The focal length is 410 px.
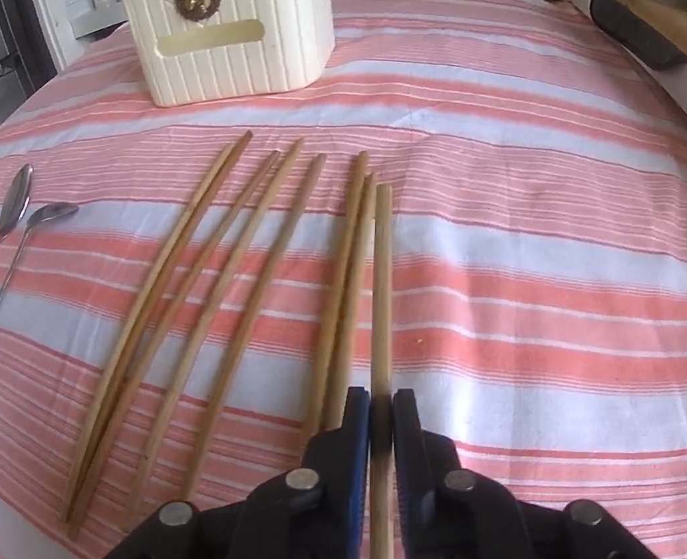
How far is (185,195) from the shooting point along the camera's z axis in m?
0.233

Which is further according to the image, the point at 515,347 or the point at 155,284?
the point at 155,284

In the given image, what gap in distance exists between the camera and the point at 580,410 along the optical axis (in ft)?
0.437

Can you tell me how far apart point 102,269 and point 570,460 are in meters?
0.245

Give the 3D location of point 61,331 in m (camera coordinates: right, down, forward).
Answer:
(-0.151, 0.026, 0.179)

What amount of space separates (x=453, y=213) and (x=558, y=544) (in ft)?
0.554

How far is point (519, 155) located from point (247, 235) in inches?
6.64

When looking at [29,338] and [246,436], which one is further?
[29,338]

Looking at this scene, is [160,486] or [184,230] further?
[184,230]

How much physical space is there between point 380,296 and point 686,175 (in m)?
0.252

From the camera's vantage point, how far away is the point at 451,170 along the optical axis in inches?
8.80

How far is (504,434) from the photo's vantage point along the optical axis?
13.3 cm

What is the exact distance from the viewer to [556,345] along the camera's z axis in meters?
0.151

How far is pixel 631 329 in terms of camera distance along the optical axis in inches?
5.89

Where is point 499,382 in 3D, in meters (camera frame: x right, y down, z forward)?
(0.059, 0.039, 0.145)

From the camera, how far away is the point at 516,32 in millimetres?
376

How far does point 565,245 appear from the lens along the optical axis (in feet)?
0.600
